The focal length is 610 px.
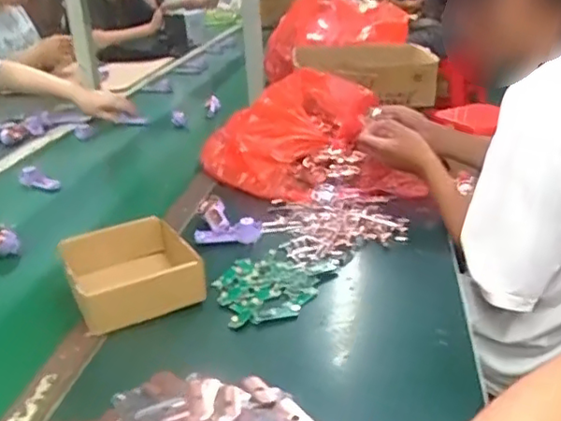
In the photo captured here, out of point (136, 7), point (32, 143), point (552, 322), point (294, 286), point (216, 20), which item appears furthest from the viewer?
point (216, 20)

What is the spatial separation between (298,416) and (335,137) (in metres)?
0.624

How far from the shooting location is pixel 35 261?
0.888 m

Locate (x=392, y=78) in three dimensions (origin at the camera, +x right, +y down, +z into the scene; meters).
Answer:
(0.243, -0.288, 1.329)

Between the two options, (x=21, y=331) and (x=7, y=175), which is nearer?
(x=21, y=331)

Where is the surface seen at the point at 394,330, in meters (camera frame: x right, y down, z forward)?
(0.117, 0.123, 0.626)

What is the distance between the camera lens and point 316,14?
1.542 meters

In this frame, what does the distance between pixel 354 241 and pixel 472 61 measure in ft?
1.287

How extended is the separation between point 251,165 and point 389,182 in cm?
22.4

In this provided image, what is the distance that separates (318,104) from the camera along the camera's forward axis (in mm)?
1150

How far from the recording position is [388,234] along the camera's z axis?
86.2cm

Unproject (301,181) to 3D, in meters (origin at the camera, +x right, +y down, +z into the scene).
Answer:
(0.035, -0.047, 1.012)

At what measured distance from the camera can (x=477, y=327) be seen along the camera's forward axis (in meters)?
0.865

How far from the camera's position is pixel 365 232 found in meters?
0.859

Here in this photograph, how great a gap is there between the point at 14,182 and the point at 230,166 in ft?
1.279

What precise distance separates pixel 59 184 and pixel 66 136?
25.9 centimetres

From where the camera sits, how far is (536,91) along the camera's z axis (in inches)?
30.09

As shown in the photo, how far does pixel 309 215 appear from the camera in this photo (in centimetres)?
89.3

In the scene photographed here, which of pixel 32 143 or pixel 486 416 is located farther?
pixel 32 143

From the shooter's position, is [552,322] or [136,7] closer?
[552,322]

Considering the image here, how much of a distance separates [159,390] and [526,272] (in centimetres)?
47.8

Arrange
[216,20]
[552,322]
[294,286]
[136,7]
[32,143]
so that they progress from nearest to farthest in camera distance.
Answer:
[294,286] → [552,322] → [32,143] → [136,7] → [216,20]

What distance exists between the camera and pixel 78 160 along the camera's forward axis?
1195mm
